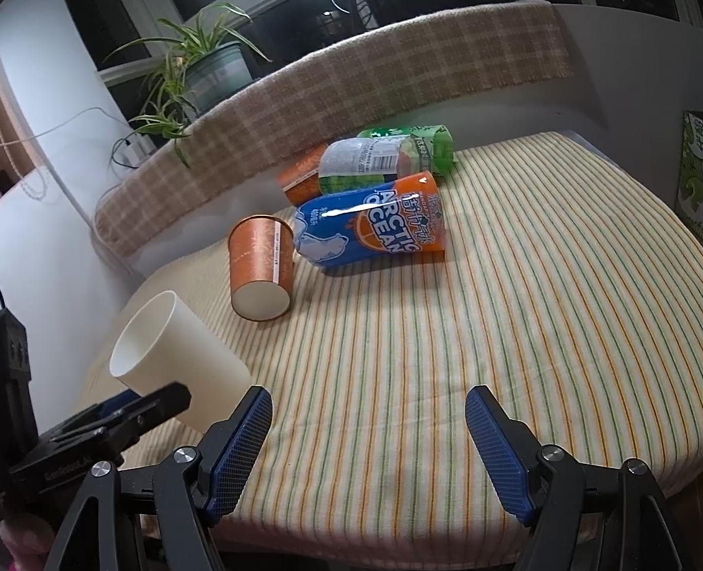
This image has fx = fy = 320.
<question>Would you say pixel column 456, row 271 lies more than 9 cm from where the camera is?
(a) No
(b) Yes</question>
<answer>b</answer>
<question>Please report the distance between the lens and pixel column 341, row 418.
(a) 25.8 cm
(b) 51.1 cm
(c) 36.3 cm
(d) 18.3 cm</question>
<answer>d</answer>
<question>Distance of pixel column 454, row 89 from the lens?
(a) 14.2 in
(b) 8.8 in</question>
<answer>a</answer>
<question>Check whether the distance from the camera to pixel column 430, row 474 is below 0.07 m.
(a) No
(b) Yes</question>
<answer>a</answer>
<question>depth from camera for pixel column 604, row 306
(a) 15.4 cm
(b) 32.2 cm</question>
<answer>a</answer>
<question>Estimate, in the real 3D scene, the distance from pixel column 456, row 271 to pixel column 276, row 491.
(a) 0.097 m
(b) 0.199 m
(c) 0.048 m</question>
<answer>b</answer>
